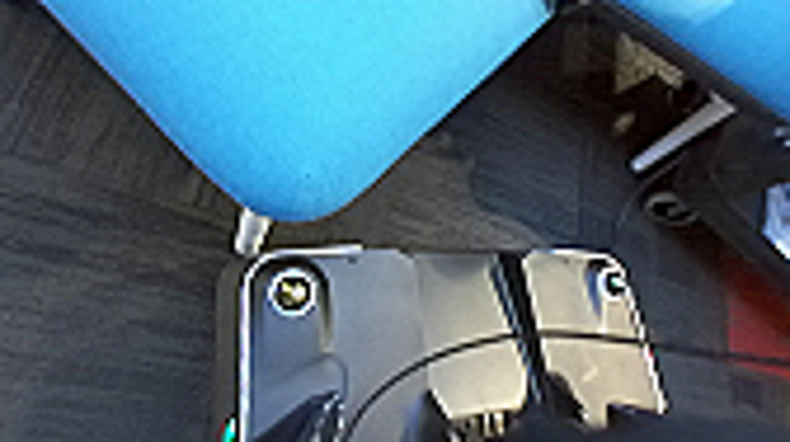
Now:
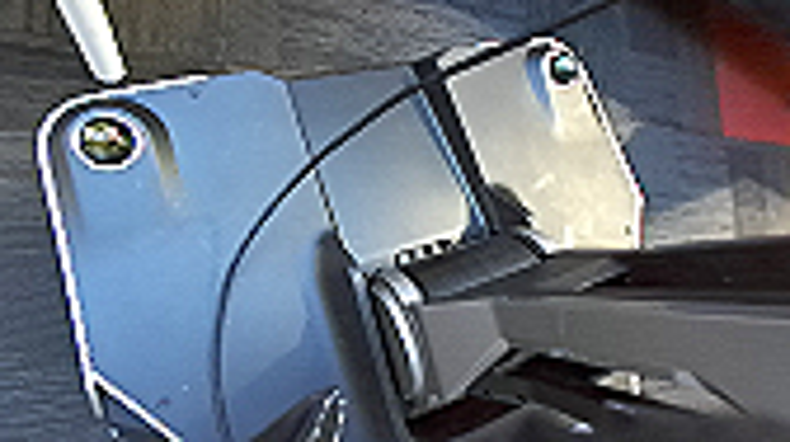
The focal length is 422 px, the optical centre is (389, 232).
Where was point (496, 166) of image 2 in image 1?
[556, 357]
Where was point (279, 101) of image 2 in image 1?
[409, 275]
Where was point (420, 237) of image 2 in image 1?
[489, 404]
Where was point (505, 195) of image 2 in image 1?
[560, 383]
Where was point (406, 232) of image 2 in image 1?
[479, 398]
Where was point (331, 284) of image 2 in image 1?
[429, 437]
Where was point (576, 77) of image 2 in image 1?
[622, 293]
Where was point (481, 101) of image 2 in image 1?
[551, 298]
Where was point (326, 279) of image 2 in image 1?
[425, 432]
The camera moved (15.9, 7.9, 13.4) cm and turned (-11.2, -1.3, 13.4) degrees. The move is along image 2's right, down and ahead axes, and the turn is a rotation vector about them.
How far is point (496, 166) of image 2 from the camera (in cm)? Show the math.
Same point in image 1: (556, 357)
Lens distortion: small
Corrected for the turn = (556, 357) rotated by (11.2, 1.3, -13.4) degrees = (577, 231)
Disparity in x = 577 - 496 = 81 px
Pixels from centre = 577 - 389 = 188 px
Depth = (focal length · move right - pixels from centre · move ahead) / disparity = (422 · 15.9 - 188 · 13.4) / 81 = (6709.8 - 2519.2) / 81 = 4190.6 / 81 = 51.7 cm
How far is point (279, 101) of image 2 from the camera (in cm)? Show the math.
Same point in image 1: (409, 275)
Lens distortion: small
Corrected for the turn = (409, 275) rotated by (11.2, 1.3, -13.4) degrees = (418, 186)
Disparity in x = 418 - 279 = 139 px
Pixels from centre = 418 - 389 = 29 px
Depth = (focal length · move right - pixels from centre · move ahead) / disparity = (422 · 15.9 - 29 · 13.4) / 139 = (6709.8 - 388.6) / 139 = 6321.2 / 139 = 45.5 cm
